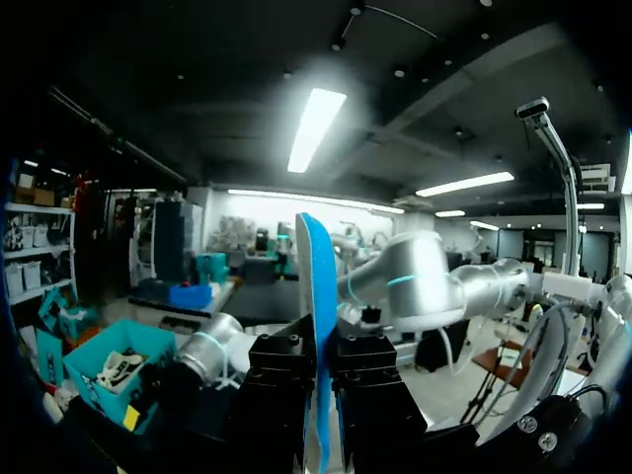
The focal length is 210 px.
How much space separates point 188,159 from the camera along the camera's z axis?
12.987ft

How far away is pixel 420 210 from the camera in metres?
5.613

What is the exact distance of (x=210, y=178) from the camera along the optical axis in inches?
187.81

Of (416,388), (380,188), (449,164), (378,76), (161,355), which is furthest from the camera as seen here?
(380,188)

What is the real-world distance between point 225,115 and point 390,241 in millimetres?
3562

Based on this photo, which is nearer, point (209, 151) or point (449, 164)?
point (449, 164)

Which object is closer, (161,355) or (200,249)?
(161,355)

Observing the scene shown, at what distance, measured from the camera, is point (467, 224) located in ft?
17.810

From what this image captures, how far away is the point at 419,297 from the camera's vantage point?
310mm

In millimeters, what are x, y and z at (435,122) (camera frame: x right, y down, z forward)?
(1749, -1829, 2464)

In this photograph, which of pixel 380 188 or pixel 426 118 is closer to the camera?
pixel 426 118

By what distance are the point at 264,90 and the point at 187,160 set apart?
3.031m

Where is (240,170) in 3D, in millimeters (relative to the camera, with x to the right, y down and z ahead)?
(-2099, -1864, 4893)

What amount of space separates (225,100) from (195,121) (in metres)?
1.051

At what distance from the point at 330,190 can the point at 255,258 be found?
336.1cm

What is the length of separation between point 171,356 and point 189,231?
1.542m

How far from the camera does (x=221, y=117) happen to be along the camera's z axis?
2.754 metres

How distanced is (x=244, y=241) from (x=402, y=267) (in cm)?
505.8

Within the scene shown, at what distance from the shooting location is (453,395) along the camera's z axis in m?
1.192

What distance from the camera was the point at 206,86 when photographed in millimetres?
1910

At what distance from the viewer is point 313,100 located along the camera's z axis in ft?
5.449

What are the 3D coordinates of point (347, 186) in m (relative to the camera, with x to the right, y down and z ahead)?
(0.657, -1.452, 5.240)

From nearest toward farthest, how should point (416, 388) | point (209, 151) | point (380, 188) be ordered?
point (416, 388) → point (209, 151) → point (380, 188)
